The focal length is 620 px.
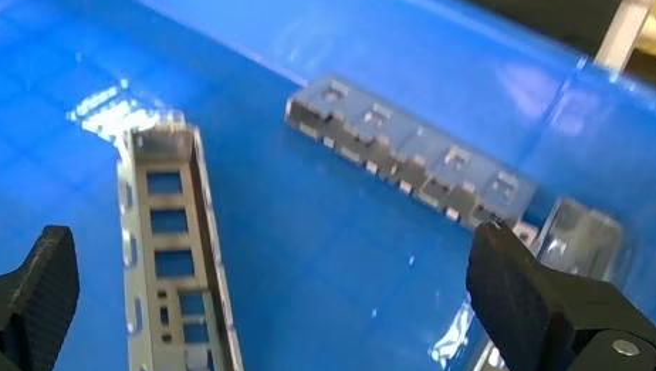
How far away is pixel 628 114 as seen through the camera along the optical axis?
256 millimetres

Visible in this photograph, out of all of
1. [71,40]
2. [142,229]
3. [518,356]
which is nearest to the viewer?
[518,356]

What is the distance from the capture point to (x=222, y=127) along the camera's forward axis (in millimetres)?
293

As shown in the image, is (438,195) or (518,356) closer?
(518,356)

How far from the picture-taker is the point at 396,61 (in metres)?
0.293

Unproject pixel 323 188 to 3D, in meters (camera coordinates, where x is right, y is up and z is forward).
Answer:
(-0.003, -0.001, 0.281)

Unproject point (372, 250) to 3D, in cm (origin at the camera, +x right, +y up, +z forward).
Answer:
(1.8, -2.8, 26.4)

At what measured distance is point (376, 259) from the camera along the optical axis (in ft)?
0.857

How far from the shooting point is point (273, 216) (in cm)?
26.4

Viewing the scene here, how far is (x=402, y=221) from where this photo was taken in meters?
0.277

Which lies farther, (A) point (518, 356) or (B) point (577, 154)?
(B) point (577, 154)

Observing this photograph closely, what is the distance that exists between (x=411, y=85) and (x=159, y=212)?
0.429 ft

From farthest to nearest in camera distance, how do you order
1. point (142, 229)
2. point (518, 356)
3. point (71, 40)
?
point (71, 40) > point (142, 229) > point (518, 356)

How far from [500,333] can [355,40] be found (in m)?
0.185

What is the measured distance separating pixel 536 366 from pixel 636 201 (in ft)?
0.526

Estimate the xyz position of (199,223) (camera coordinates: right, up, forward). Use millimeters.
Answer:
(-51, -15, 237)

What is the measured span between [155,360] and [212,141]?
11.9 centimetres

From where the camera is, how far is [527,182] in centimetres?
28.2

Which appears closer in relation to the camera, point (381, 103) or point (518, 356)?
point (518, 356)

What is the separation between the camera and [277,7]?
0.310 meters

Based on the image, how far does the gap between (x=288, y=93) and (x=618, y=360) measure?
234 millimetres

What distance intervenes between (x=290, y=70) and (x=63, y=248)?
0.673ft

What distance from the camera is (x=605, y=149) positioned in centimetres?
26.6
